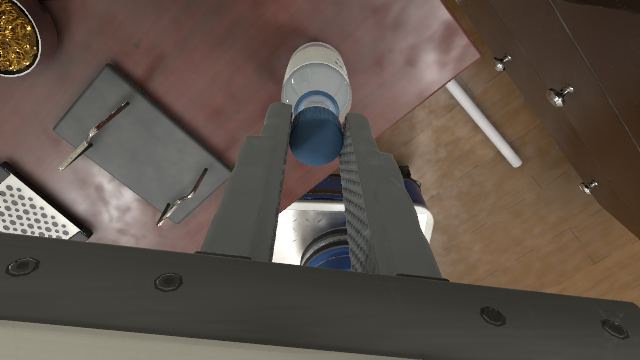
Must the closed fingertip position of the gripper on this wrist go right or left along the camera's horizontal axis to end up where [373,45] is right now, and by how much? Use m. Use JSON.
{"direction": "right", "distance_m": 0.043}

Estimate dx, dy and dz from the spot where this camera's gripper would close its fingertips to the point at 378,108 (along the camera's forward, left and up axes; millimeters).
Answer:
(131, -50, 34)

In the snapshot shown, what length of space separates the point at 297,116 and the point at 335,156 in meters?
0.027

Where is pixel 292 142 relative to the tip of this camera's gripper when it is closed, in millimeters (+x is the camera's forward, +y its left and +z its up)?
(-13, 11, -7)

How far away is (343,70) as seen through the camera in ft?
0.862

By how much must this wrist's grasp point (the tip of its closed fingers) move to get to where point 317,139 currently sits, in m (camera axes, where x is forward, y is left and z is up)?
(-0.014, -0.001, -0.006)

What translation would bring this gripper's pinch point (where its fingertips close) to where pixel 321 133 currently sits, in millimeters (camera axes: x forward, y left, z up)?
(-15, -3, -3)

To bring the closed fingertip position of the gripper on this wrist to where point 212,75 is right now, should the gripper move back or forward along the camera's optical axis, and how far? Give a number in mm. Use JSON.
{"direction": "forward", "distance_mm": 117}

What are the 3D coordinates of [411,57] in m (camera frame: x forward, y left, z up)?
(0.319, -0.071, 0.095)

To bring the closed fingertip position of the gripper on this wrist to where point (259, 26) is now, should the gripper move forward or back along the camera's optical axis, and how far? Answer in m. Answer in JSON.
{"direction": "forward", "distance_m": 0.100}

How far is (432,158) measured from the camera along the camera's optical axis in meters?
1.158

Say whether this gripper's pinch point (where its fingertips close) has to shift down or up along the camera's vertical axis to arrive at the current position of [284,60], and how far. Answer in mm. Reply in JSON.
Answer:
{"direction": "up", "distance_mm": 68}

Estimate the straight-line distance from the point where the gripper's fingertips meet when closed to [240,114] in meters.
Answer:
0.150

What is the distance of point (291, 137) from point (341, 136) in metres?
0.023

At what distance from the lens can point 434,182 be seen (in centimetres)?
119.5

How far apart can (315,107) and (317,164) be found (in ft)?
0.091

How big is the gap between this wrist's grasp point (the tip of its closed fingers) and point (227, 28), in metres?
0.150

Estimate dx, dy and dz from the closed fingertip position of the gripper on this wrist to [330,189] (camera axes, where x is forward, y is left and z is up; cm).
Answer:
(76.0, -2.7, -4.7)

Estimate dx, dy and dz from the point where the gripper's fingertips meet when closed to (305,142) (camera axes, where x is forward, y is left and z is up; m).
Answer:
(-0.013, 0.005, -0.007)

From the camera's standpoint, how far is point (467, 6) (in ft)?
2.762
